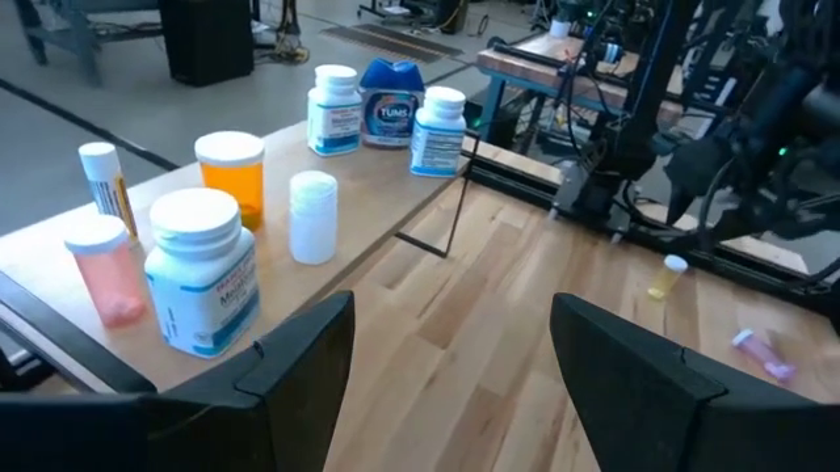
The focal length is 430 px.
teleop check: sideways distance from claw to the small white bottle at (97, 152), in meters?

0.21 m left

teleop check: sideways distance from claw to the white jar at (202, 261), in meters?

0.12 m left

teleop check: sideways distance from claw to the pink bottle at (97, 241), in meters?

0.17 m left

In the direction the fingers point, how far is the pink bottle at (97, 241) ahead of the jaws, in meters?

0.10 m

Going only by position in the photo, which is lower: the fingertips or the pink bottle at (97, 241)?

the fingertips

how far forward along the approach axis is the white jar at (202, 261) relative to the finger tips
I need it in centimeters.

9 cm

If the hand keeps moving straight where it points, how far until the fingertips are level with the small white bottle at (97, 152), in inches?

6 in

